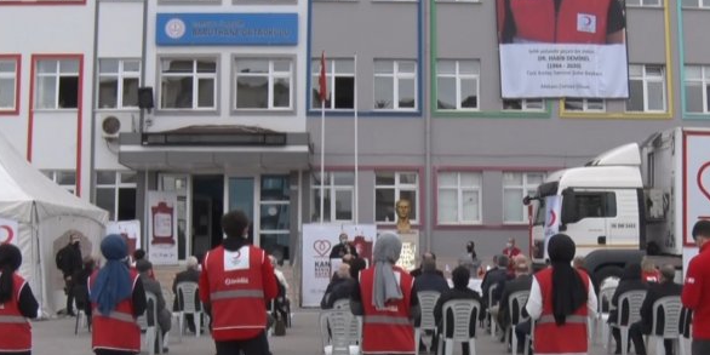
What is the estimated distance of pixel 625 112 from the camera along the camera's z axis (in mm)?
27432

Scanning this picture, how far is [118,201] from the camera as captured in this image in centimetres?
2779

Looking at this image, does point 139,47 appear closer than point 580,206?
No

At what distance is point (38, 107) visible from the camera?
28.3 m

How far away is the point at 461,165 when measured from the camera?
27.2m

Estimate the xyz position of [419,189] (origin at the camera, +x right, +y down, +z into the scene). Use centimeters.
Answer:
(194, 36, 2726)

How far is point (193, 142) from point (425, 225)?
719 cm

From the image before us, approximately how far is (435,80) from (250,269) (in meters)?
21.1

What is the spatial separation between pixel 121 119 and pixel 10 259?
2038 cm

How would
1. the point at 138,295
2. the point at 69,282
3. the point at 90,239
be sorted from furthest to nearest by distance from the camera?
the point at 90,239, the point at 69,282, the point at 138,295

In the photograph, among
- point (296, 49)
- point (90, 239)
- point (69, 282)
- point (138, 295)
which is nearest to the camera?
point (138, 295)

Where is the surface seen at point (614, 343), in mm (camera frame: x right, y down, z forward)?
(3913, 2500, 13577)

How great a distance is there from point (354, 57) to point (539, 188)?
9.12m

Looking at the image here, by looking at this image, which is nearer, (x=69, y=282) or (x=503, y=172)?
(x=69, y=282)

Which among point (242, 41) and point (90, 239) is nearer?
point (90, 239)

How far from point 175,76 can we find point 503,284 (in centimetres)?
1638

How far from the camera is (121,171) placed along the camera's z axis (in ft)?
91.2

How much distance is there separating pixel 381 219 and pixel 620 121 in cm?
784

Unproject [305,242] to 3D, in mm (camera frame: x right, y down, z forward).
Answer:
(-1083, 1452, 20358)

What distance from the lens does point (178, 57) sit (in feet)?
92.0

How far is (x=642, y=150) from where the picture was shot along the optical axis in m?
20.5

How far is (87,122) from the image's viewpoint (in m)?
28.0

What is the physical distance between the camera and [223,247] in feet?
23.2
